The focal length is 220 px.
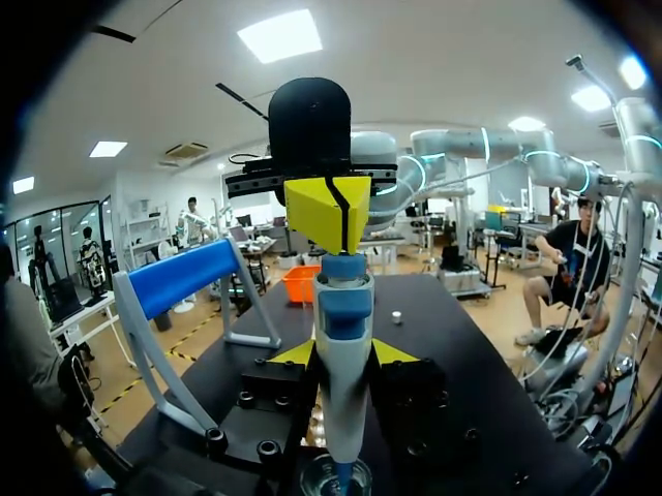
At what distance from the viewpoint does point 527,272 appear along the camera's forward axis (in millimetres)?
2647

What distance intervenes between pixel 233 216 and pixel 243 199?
2.609 metres

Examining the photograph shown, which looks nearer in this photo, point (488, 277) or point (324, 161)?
point (324, 161)

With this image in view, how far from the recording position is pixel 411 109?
281.6cm

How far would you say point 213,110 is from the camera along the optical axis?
2.005 meters

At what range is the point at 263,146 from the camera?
12.191ft

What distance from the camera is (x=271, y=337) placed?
47.7 cm

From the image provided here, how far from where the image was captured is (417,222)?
15.116 feet

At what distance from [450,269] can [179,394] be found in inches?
98.45

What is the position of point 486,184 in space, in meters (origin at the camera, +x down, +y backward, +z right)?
(-2.054, -4.870, 3.990)

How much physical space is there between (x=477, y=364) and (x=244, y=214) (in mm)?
6329

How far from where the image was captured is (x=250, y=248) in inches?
80.45

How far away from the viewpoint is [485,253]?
3.837 m

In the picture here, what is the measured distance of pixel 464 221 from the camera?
2.359 metres

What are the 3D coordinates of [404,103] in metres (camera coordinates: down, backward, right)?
(-2.357, -2.634, 0.954)

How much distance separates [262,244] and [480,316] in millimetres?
2345

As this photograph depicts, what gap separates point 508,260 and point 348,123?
4.183 meters

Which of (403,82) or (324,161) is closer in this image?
(324,161)

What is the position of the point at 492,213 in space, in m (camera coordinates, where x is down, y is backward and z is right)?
(-0.564, -2.230, 1.874)

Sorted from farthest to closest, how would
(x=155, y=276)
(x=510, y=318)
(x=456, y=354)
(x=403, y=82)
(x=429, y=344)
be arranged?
(x=403, y=82)
(x=510, y=318)
(x=429, y=344)
(x=456, y=354)
(x=155, y=276)

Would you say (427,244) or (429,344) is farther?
(427,244)

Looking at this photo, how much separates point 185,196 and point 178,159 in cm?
128.5

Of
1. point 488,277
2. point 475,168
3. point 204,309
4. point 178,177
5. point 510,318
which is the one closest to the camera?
point 510,318
